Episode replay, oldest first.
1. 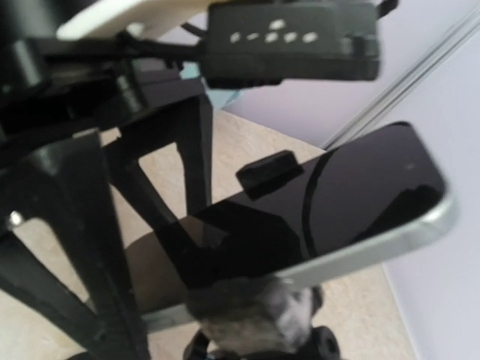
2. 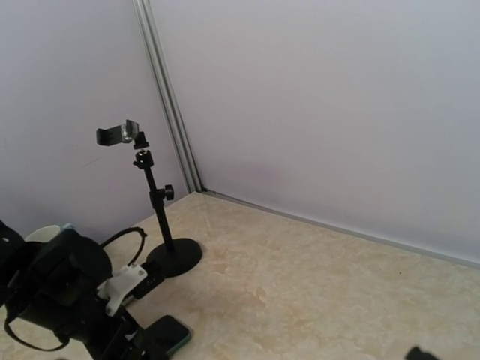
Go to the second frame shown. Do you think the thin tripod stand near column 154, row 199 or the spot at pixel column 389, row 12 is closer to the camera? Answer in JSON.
{"estimate": "spot at pixel column 389, row 12"}
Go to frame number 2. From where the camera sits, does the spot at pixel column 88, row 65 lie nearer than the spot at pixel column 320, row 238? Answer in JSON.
{"estimate": false}
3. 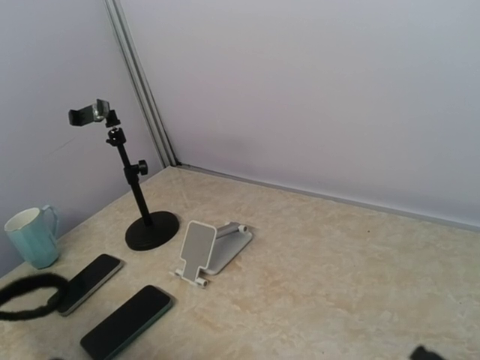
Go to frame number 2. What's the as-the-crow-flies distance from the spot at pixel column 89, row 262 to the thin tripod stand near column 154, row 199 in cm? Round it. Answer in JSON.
{"estimate_cm": 30}
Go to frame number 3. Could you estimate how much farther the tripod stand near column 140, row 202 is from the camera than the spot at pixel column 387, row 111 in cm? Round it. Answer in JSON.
{"estimate_cm": 16}
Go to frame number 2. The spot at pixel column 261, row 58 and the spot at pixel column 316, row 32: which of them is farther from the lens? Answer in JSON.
{"estimate": "spot at pixel column 261, row 58"}
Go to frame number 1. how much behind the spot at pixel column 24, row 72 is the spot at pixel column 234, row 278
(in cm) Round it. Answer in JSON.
{"estimate_cm": 2}
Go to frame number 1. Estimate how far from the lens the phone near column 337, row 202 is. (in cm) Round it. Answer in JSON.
{"estimate_cm": 11}
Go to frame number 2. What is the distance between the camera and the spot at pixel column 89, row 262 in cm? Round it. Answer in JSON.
{"estimate_cm": 39}
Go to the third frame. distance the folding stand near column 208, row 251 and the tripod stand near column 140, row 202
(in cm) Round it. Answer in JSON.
{"estimate_cm": 21}
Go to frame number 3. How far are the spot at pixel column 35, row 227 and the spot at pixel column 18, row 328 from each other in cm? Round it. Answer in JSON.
{"estimate_cm": 20}
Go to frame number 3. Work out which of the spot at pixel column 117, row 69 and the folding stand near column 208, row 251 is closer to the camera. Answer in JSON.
{"estimate": "folding stand near column 208, row 251"}
